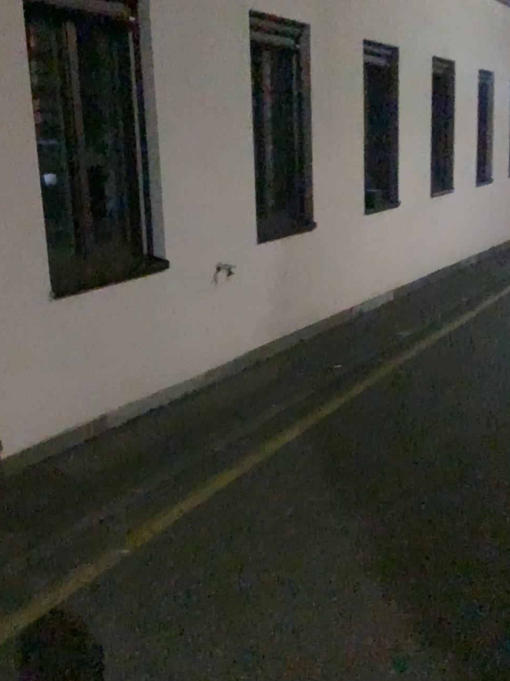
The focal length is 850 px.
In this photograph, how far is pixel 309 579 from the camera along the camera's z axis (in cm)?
324

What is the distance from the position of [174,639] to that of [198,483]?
1.45m

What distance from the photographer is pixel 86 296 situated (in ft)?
15.8

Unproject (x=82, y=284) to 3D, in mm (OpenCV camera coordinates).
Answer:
(-994, -322, 4841)

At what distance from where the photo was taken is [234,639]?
2.84 m

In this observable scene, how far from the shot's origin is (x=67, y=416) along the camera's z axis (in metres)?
4.71

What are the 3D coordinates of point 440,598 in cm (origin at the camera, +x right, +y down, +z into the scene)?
(66, 92, 305)

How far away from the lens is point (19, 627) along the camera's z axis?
2955 millimetres

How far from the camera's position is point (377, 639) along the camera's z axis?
280 cm

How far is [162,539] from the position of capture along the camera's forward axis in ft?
12.0

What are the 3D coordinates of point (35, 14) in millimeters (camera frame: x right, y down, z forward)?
(-1184, -1757, 4499)

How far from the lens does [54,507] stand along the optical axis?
393 centimetres

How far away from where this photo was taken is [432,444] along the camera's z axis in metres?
4.69
